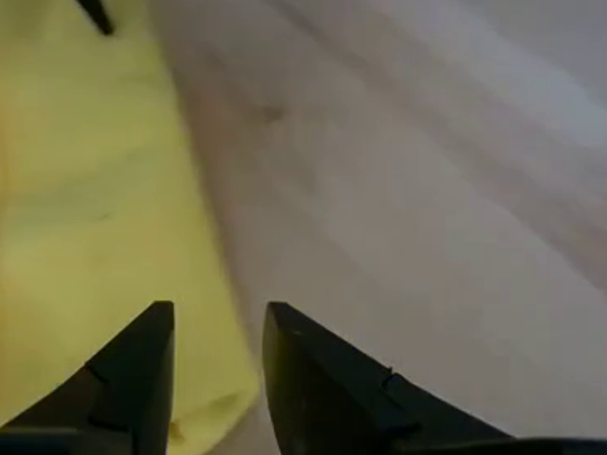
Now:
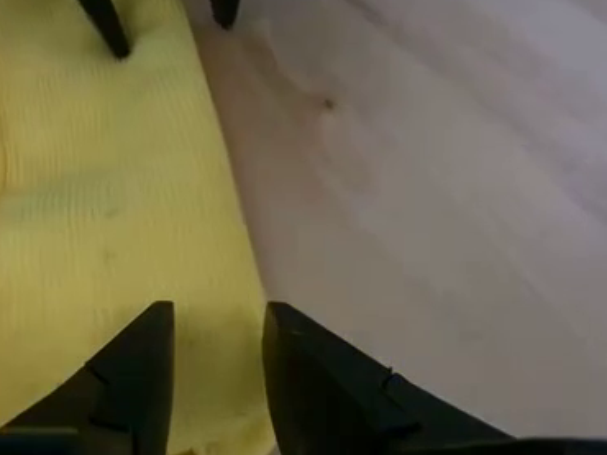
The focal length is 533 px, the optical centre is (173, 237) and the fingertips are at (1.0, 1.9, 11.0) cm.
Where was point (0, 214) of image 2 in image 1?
[5, 222]
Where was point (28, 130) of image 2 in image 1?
[26, 145]
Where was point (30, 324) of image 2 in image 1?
[36, 324]
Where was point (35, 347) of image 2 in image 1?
[40, 346]
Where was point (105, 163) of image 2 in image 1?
[96, 172]
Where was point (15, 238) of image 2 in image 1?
[19, 244]
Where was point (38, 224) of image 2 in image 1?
[38, 230]
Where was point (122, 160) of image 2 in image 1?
[110, 168]
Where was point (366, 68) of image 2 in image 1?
[313, 83]
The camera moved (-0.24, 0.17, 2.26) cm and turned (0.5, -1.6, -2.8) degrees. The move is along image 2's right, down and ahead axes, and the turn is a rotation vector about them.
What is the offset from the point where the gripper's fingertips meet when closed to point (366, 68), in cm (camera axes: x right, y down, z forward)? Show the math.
Match in image 1: (313, 83)
Lens distortion: small
Corrected for the turn = (313, 83) rotated by (-0.5, 1.6, 2.8) degrees = (336, 94)
Disparity in x = 336 - 366 = -30 px
Pixels from centre = 336 - 173 = 163 px
Depth = (focal length * move right - pixels from centre * move ahead) / disparity = (533 * (-0.24) - 163 * 2.26) / (-30) = (-127.92 - 368.38) / (-30) = -496.3 / (-30) = 16.5 cm
Right of the camera = (x - centre x) * depth / focal length = (366 - 173) * 16.5 / 533 = 6.0 cm
Down from the camera = (y - centre y) * depth / focal length = (68 - 237) * 16.5 / 533 = -5.2 cm
Offset = (right, down, depth) - fingertips = (6.0, -5.2, 16.5) - (1.0, 1.9, 11.0) = (5.0, -7.1, 5.5) cm
Between the fingers? no
